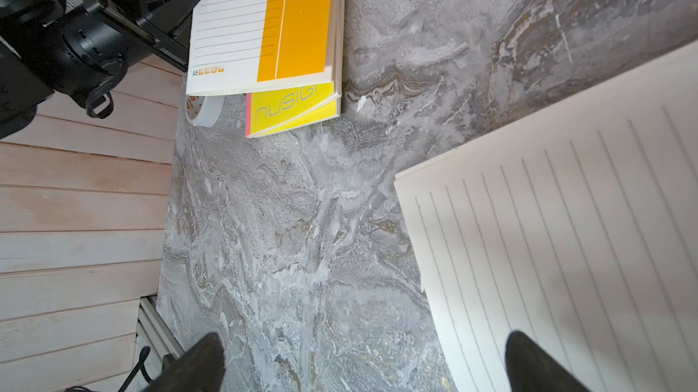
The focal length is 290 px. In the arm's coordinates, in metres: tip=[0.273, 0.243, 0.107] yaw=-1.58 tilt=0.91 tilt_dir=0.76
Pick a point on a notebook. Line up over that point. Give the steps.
Notebook: pixel (282, 4)
Where the gripper would land: (461, 307)
Error right in the image ≈ -0.129 m
Error up in the image ≈ 0.205 m
Image right, in the arm's axes = (cos(yaw), sin(yaw)) = (cos(-1.58), sin(-1.58)) = (-0.009, -1.000)
Image up, in the arm's axes = (-sin(yaw), cos(yaw)) = (1.000, -0.009)
Move = error right × image right + error up × image up = -0.129 × (-0.009, -1.000) + 0.205 × (1.000, -0.009) = (0.206, 0.127) m
Goal = tip + move = (0.273, 0.243) + (0.206, 0.127) = (0.479, 0.370) m
Length of the move = √(0.206² + 0.127²) = 0.242 m
Lined up to begin with (within 0.02 m)? 0.242 ≥ 0.02, so no
